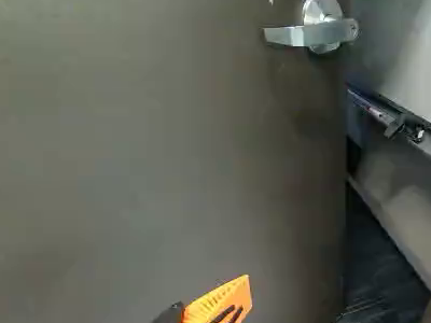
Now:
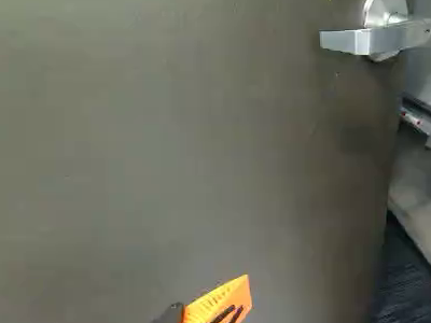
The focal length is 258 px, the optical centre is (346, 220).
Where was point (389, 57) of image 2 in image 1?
[330, 50]
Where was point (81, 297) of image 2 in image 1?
[70, 238]
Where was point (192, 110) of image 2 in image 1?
[160, 87]
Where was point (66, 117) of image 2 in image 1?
[63, 88]
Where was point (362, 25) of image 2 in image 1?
[301, 23]
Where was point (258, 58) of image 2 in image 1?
[213, 48]
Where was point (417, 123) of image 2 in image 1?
[379, 116]
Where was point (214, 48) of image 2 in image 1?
[177, 39]
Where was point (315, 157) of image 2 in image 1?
[270, 134]
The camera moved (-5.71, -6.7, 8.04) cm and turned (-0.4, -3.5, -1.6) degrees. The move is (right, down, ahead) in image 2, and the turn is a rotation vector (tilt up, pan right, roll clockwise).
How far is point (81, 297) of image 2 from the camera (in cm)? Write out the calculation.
Same point in image 1: (70, 238)
Lens distortion: too large to triangulate
Estimated depth ≈ 25.5 cm
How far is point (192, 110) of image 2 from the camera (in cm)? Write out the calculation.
Same point in image 1: (160, 87)
Lens distortion: small
With the camera's turn undone = (160, 87) rotated by (0.4, 3.5, 1.6) degrees = (186, 85)
Shift in y = 85 - 110 = -25 px
Pixels from centre = 85 - 220 = -135 px
Depth = (focal length × move down - pixels from centre × move ahead) / shift = (258 × (-6.7) - (-135) × 8.04) / (-25) = (-1728.6 - (-1085.4)) / (-25) = -643.2 / (-25) = 25.7 cm
